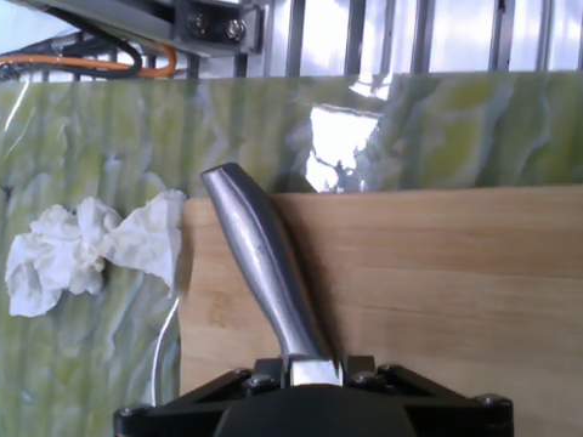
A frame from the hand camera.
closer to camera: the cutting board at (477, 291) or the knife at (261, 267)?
the cutting board
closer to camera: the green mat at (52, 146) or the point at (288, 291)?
the point at (288, 291)
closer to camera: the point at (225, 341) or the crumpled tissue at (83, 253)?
the point at (225, 341)
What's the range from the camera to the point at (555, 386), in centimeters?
22.9 cm
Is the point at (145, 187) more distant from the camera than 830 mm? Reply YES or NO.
NO
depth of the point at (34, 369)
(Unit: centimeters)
45.4 cm
